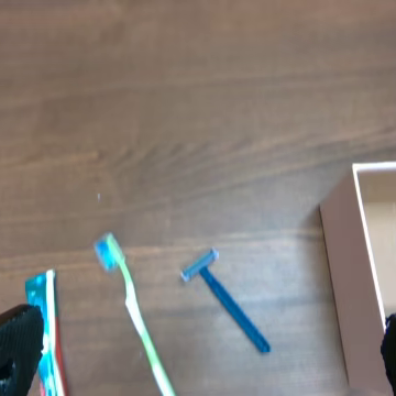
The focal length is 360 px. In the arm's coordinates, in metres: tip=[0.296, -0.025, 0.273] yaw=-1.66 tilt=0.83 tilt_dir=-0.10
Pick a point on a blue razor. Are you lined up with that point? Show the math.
Blue razor: at (228, 303)
Going straight down, the gripper lands at: (205, 335)
Gap right in the image ≈ 0.022 m
Gap up in the image ≈ 0.031 m
Image right, in the arm's axes = (cos(yaw), sin(yaw)) = (cos(-1.66), sin(-1.66)) = (-0.089, -0.996)
Image up, in the arm's axes = (-sin(yaw), cos(yaw)) = (0.996, -0.089)
Move = gap right * image right + gap up * image up = 0.022 * (-0.089, -0.996) + 0.031 * (0.996, -0.089) = (0.029, -0.025) m
Target = tip + move = (0.296, -0.025) + (0.029, -0.025) = (0.325, -0.050) m
Distance to move = sqrt(0.029^2 + (-0.025)^2) = 0.038 m
Lined up (within 0.02 m)? 0.038 >= 0.02, so no
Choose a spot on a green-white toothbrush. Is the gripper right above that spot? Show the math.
Green-white toothbrush: at (138, 319)
Going straight down, the gripper lands at: (205, 335)
Gap right in the image ≈ -0.069 m
Gap up in the image ≈ 0.014 m
Image right, in the arm's axes = (cos(yaw), sin(yaw)) = (cos(-1.66), sin(-1.66)) = (-0.089, -0.996)
Image up, in the arm's axes = (-sin(yaw), cos(yaw)) = (0.996, -0.089)
Move = gap right * image right + gap up * image up = -0.069 * (-0.089, -0.996) + 0.014 * (0.996, -0.089) = (0.020, 0.067) m
Target = tip + move = (0.296, -0.025) + (0.020, 0.067) = (0.316, 0.042) m
Distance to move = sqrt(0.020^2 + 0.067^2) = 0.070 m
Lined up (within 0.02 m)? 0.070 >= 0.02, so no
